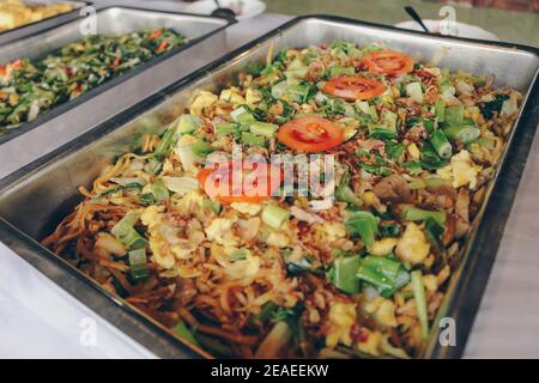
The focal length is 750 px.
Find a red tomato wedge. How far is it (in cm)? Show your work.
Location: (241, 181)
Edges: (199, 182), (282, 180)
Size in the image = √((282 - 199)² + (182 - 180)²) = 83 px
True size ≈ 5.7 cm
Distance = focal length · true size / size in the image = 750 · 5.7 / 83 = 51.5 cm
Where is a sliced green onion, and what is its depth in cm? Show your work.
Location: (421, 302)
Edges: (416, 271), (425, 338)
Size in the image = √((425 - 416)² + (338 - 271)²) = 68 px
True size ≈ 4.1 cm
Distance = focal length · true size / size in the image = 750 · 4.1 / 68 = 45.2 cm
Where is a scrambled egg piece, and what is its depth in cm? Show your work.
Location: (157, 237)
Edges: (149, 206), (167, 267)
Size in the image = √((167 - 149)² + (267 - 206)²) = 64 px
True size ≈ 4.2 cm
Distance = focal length · true size / size in the image = 750 · 4.2 / 64 = 49.2 cm
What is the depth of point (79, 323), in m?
0.438
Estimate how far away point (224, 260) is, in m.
0.487
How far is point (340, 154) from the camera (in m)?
0.560
